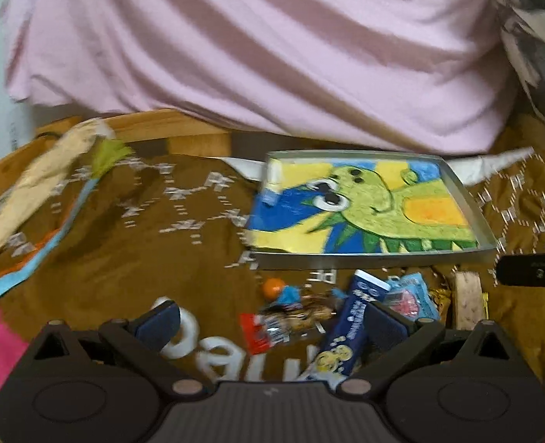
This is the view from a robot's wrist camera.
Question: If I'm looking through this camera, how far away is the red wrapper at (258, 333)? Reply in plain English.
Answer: The depth is 28.3 centimeters.

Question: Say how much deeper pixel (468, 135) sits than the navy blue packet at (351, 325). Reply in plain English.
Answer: I'd say 23.8 centimeters.

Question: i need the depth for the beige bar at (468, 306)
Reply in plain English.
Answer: Roughly 26.4 centimeters.

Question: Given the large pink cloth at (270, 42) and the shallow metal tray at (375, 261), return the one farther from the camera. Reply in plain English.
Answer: The large pink cloth is further away.

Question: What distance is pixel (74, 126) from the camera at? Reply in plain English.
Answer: Pixel (74, 126) sits about 45.0 centimeters away.

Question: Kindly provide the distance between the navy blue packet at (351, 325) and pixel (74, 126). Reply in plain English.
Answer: I'd say 58.7 centimeters.

